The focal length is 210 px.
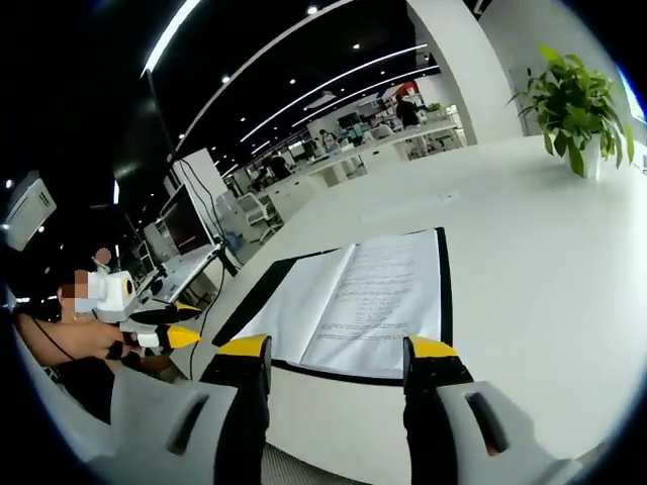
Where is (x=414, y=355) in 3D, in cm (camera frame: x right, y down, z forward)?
(3.8, 5.0, 8.4)

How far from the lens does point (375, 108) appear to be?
13.748 ft

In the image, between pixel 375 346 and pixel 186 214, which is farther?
pixel 186 214

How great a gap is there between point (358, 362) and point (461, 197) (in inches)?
18.26

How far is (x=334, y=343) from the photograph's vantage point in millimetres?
273

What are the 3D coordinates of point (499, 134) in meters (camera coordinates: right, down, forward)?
(2.059, -1.379, 1.729)

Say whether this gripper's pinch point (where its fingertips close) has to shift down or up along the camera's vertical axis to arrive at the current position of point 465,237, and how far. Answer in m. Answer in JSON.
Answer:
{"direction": "up", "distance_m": 0.079}

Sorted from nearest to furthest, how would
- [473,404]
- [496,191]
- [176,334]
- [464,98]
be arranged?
[473,404] < [176,334] < [496,191] < [464,98]

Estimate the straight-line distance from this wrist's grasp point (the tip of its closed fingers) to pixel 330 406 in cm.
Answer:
14.6

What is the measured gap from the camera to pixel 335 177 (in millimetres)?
3349

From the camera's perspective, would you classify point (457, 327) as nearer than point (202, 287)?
Yes

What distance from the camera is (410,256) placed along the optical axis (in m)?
0.36

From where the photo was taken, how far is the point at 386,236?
45.0 cm

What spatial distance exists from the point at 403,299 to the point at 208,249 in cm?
60.5

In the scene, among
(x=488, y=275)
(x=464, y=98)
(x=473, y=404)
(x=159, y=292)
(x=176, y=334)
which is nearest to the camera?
(x=473, y=404)

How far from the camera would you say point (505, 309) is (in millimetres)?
190

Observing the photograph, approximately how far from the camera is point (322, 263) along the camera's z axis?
0.49m

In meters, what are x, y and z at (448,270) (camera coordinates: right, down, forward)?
(0.182, 0.036, 0.297)

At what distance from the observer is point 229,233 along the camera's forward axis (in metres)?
3.75

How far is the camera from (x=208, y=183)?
385.6 centimetres

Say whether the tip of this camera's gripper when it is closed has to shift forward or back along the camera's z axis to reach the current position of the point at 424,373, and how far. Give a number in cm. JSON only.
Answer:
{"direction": "back", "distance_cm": 5.6}

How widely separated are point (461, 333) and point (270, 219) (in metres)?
3.36

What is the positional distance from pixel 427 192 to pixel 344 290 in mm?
417

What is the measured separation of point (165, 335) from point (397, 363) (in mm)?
299

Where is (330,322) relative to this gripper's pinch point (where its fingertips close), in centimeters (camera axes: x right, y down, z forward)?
(-0.7, 5.4, 18.6)

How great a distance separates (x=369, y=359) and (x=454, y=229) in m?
0.30

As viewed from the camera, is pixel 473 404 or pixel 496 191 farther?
pixel 496 191
